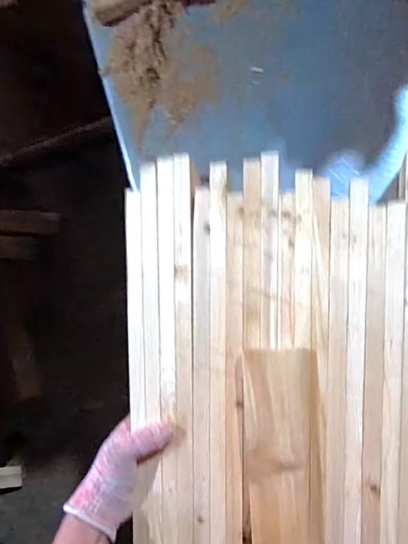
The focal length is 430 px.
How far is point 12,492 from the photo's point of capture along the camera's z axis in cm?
124.2

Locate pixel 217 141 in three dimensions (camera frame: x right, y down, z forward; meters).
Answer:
(0.018, -0.143, 0.531)

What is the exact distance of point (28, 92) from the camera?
4.265 feet

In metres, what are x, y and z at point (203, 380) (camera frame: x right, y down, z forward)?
(0.000, 0.122, 0.460)

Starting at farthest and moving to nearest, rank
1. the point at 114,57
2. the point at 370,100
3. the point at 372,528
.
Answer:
the point at 114,57 > the point at 370,100 > the point at 372,528

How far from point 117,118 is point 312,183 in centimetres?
26.2

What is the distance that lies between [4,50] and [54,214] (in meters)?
0.400

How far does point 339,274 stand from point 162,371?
0.716 feet

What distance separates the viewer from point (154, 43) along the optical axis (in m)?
0.580

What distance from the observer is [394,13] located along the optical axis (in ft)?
1.749

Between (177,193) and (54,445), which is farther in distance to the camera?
(54,445)

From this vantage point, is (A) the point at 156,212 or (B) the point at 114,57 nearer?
(A) the point at 156,212

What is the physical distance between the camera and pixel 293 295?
1.498ft

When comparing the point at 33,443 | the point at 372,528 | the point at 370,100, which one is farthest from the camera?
the point at 33,443

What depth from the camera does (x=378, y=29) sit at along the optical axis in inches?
21.12

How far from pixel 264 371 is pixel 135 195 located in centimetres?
23.9

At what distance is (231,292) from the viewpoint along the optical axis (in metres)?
0.468

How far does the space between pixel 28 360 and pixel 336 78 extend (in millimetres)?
1093

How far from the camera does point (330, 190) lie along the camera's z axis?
46.2 cm

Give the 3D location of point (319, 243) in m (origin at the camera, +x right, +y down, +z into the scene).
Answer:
(0.123, -0.026, 0.457)

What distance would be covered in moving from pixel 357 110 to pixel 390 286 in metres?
0.221

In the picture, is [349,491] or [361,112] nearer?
[349,491]

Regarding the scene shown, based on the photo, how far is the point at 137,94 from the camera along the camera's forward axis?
1.884ft
